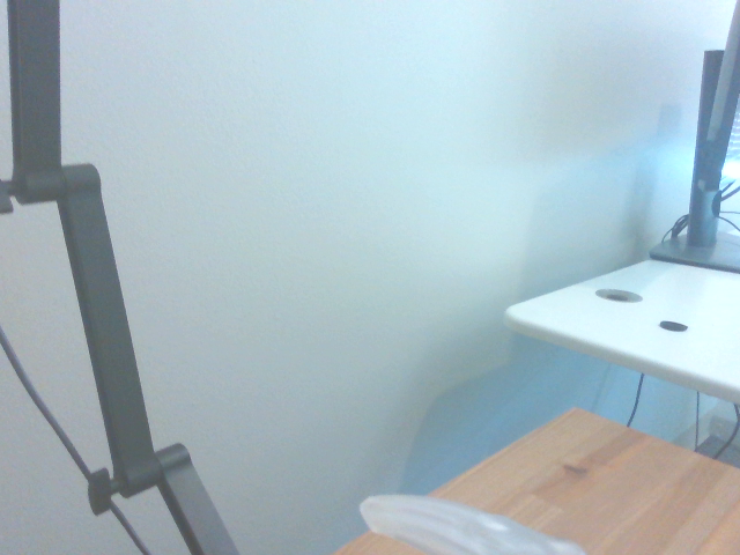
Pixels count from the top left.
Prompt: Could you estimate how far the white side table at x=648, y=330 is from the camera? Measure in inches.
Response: About 35.8 inches from the camera.

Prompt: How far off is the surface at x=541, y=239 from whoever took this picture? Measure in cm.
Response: The surface at x=541, y=239 sits about 112.5 centimeters away.

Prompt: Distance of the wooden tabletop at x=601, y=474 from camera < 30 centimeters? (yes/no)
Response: No.

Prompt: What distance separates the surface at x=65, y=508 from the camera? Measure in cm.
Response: It's 64.6 centimeters away.

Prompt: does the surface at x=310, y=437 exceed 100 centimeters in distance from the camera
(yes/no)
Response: No.

